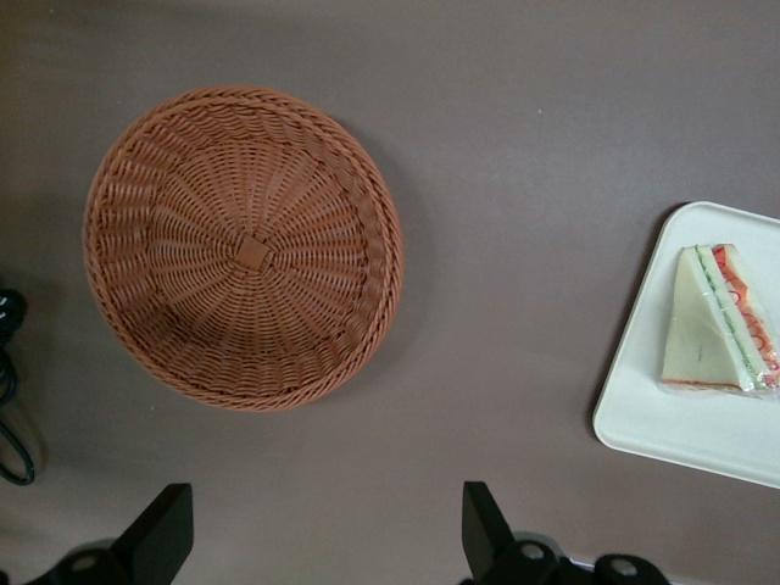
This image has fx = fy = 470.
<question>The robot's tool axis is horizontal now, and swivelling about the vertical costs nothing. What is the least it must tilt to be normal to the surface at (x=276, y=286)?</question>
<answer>approx. 84 deg</answer>
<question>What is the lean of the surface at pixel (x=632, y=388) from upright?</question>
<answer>approx. 88 deg</answer>
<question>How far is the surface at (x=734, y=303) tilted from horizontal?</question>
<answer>approx. 44 deg</answer>
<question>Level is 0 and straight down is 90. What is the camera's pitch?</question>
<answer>approx. 78 deg</answer>
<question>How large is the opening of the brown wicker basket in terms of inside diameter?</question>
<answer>approx. 0.272 meters</answer>
